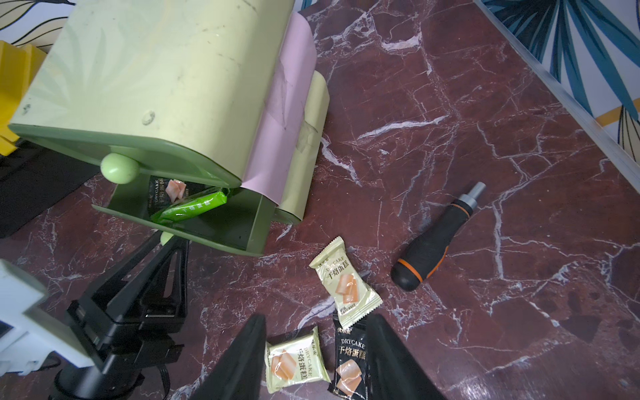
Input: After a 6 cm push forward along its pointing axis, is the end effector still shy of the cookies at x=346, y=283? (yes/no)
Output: yes
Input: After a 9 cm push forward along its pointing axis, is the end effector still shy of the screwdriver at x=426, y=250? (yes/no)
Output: yes
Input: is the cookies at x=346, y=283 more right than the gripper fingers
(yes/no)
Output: yes
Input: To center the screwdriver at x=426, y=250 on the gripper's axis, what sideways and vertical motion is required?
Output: To line the gripper up with the screwdriver at x=426, y=250 in its own frame, it should move 0.122 m to the right and 0.073 m down.
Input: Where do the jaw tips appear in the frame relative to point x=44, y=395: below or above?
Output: In the frame, the jaw tips are above point x=44, y=395.
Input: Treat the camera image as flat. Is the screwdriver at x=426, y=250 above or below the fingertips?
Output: The screwdriver at x=426, y=250 appears above the fingertips in the camera image.
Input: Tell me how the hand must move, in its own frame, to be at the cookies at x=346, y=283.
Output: Measured from the fingertips in the tool frame, the cookies at x=346, y=283 lies 0.037 m to the right, 0.123 m down and 0.140 m forward.
